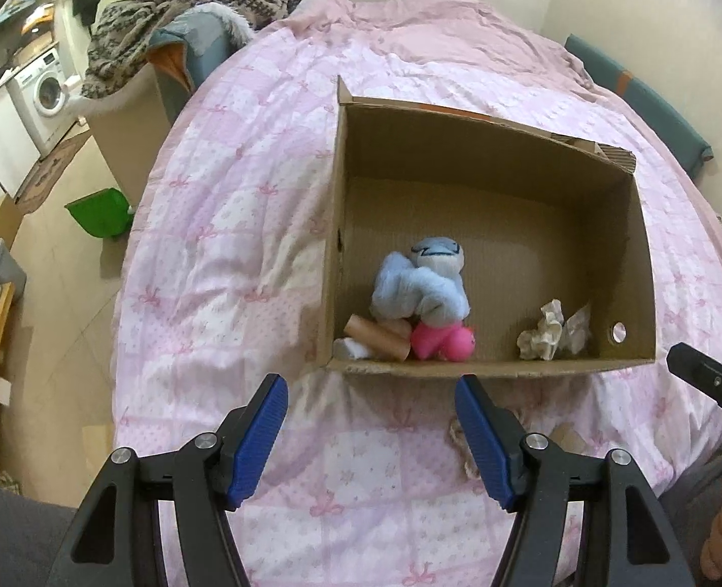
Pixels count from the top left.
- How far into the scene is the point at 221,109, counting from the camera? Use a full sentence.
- The distance from the camera to the point at 221,109 is 13.5 in.
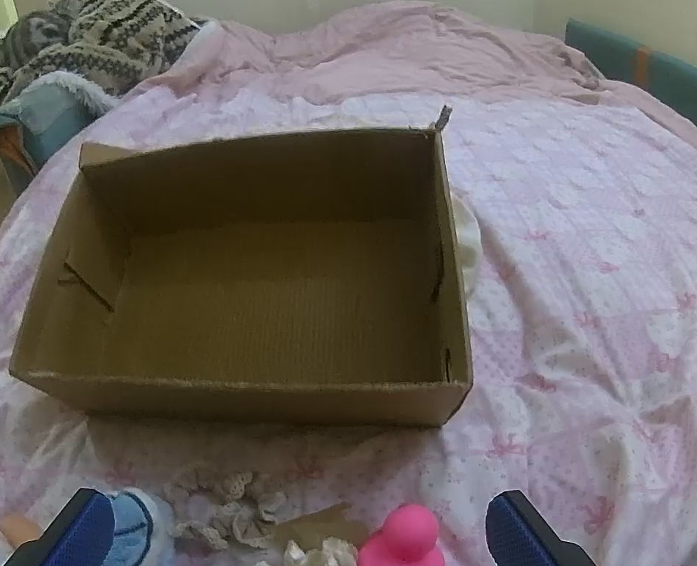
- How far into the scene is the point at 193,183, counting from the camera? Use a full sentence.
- The distance from the camera to the point at 193,183 is 13.7 in.
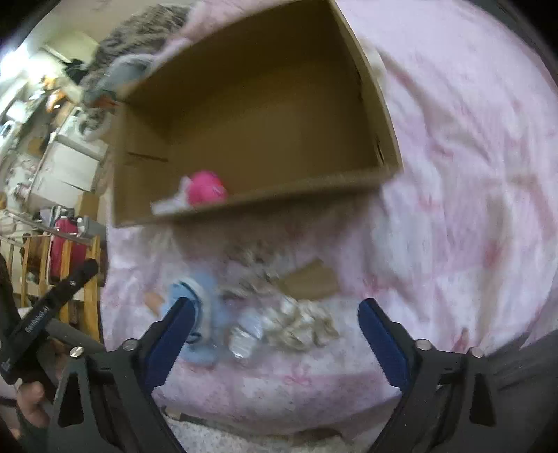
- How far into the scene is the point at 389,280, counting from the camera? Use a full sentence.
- The distance from the camera to the point at 389,280 is 6.0 in.
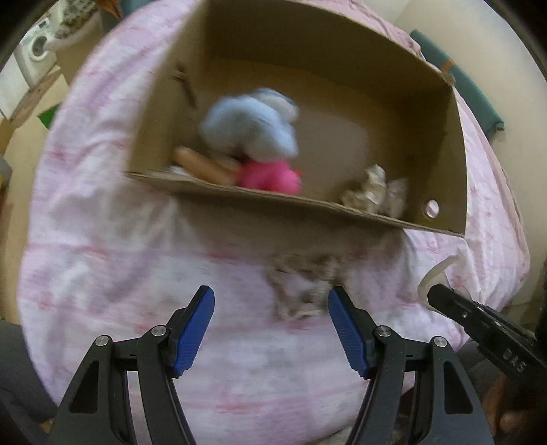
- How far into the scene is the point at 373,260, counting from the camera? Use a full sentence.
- The distance from the camera to the point at 373,260 is 8.0 in.
